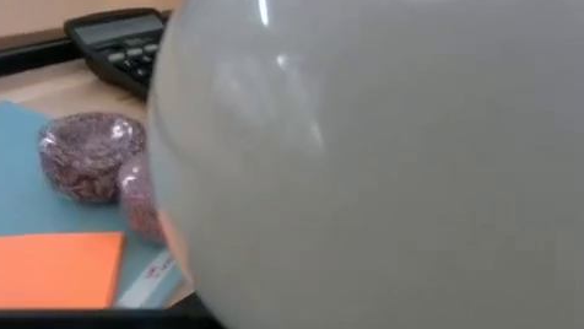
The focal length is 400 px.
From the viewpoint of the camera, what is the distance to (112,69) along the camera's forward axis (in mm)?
394

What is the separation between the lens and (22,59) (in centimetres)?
40.5

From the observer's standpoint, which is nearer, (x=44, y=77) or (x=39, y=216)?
(x=39, y=216)

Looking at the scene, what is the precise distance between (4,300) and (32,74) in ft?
0.939

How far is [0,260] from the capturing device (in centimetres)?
21.2

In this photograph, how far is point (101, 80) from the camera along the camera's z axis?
0.414 metres

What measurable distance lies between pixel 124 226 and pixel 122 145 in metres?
0.050

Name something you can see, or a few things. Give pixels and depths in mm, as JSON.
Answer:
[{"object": "lightbulb", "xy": [442, 145], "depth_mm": 51}]

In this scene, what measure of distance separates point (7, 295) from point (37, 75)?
28.0 cm

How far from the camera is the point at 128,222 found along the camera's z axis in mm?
232

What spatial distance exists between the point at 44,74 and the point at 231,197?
43.4 centimetres

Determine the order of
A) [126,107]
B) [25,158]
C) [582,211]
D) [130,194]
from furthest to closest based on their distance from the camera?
[126,107] > [25,158] > [130,194] > [582,211]

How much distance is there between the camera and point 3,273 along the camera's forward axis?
0.206 m

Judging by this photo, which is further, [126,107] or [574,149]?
[126,107]

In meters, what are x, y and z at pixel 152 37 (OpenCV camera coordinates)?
(-0.155, -0.142, 0.454)

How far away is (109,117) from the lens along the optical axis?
10.94 inches

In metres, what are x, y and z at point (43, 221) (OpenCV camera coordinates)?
(-0.146, 0.034, 0.245)

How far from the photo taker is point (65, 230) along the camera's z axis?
242mm
